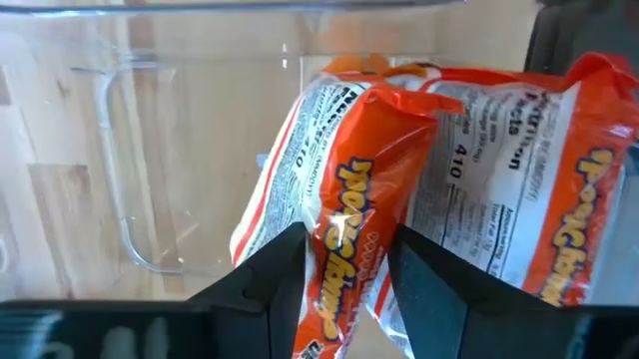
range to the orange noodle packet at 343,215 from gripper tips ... 2 cm
